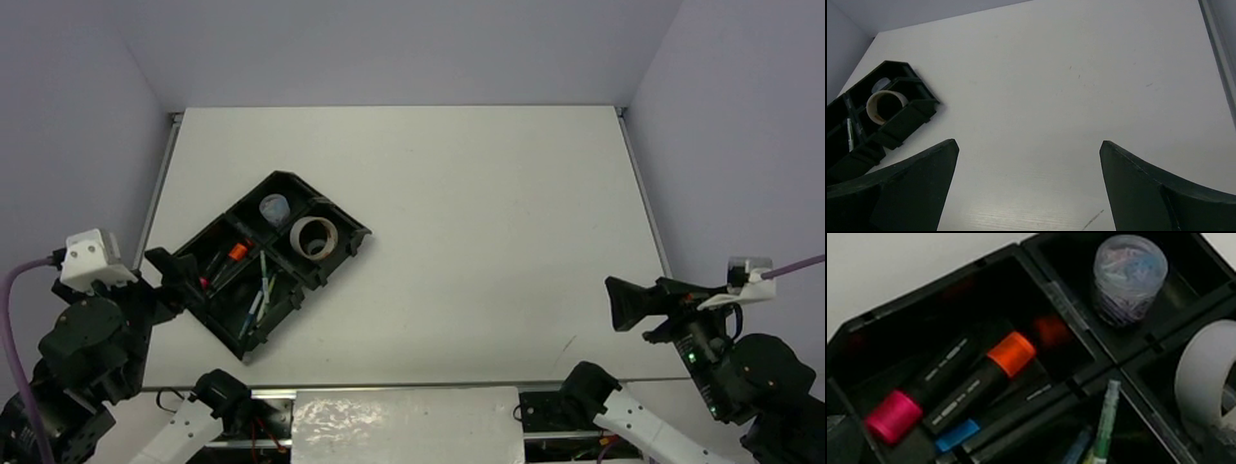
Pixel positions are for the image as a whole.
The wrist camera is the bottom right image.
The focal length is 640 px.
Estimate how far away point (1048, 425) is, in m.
0.417
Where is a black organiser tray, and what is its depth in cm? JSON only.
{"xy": [843, 360], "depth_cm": 43.9}
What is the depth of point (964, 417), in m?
0.474
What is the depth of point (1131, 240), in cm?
52.1
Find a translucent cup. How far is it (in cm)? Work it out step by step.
Location: (1129, 277)
Endpoints: (1093, 264), (1157, 296)
Apparent span = √((1157 - 1093)² + (296 - 264)²) = 72 px
Real span ≈ 5.7 cm
Depth = focal length · real span / apparent span = 640 · 5.7 / 72 = 50.7 cm
